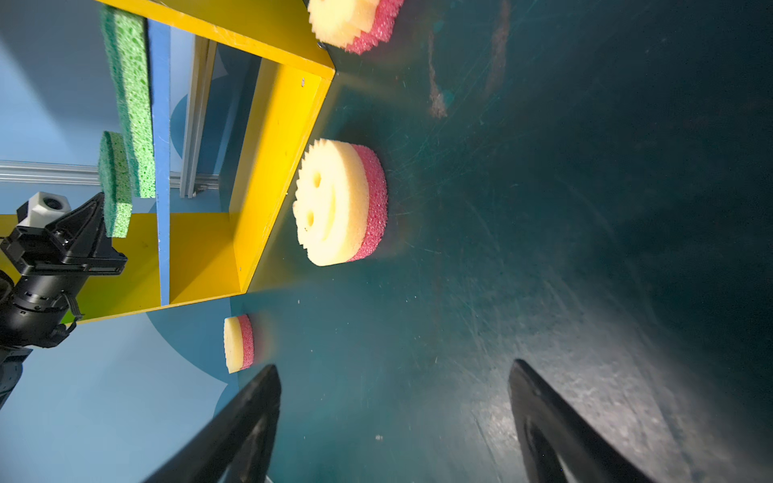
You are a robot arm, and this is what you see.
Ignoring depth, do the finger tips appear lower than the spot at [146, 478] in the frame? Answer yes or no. no
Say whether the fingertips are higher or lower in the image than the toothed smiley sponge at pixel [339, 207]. lower
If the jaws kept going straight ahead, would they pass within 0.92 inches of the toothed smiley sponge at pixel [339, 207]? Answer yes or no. no
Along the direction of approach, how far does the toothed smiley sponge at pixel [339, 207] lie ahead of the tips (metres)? 0.126 metres
